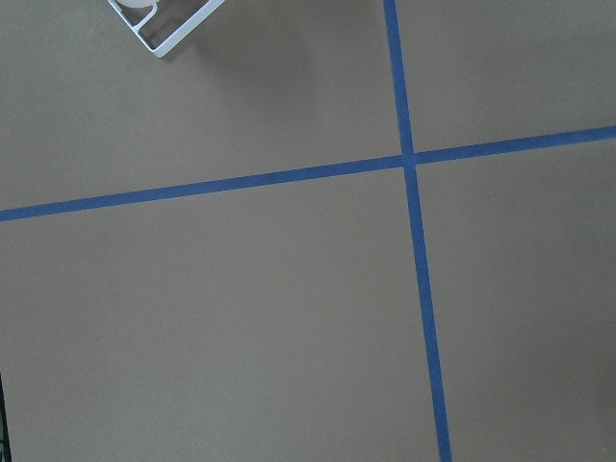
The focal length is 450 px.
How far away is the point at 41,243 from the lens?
1.361ft

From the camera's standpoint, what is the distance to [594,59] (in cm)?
36.0

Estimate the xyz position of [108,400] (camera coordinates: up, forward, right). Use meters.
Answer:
(-0.154, 0.411, -0.184)

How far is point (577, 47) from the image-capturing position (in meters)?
0.361

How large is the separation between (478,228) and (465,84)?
120 mm

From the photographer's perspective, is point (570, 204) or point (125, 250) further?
point (125, 250)

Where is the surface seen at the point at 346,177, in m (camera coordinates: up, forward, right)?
(0.048, 0.384, 0.032)

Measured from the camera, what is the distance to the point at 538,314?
369mm

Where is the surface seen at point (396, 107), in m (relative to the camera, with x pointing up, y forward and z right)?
(0.107, 0.378, 0.074)

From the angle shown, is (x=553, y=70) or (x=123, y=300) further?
(x=123, y=300)

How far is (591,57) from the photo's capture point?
36.0cm

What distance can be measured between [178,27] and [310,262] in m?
0.238

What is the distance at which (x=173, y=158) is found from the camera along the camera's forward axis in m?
0.400

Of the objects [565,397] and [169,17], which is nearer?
[565,397]

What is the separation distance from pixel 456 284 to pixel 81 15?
41.2cm

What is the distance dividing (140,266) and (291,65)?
223 millimetres

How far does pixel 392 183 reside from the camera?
0.380m

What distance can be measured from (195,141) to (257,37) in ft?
0.348

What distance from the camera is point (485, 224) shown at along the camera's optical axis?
0.372 m

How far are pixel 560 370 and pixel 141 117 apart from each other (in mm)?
419

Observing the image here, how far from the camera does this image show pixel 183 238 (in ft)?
1.314
